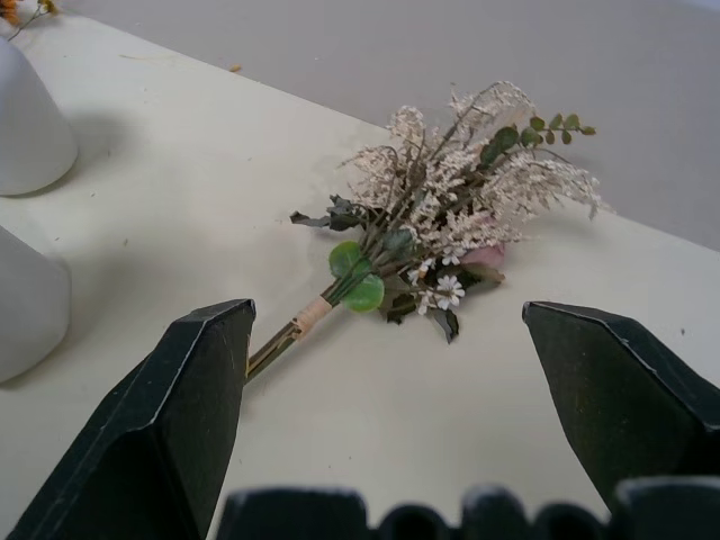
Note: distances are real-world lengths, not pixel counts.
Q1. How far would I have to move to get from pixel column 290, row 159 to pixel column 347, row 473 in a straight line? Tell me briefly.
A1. It comes to 227 mm.

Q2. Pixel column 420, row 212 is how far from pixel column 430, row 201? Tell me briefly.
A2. The distance is about 8 mm.

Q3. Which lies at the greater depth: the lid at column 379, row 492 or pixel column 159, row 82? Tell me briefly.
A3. No lid in view, so I can't say.

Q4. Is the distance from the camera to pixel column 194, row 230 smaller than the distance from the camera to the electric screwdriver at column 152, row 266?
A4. This photo doesn't show any electric screwdriver.

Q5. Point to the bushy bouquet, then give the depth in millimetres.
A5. column 446, row 224, 258 mm

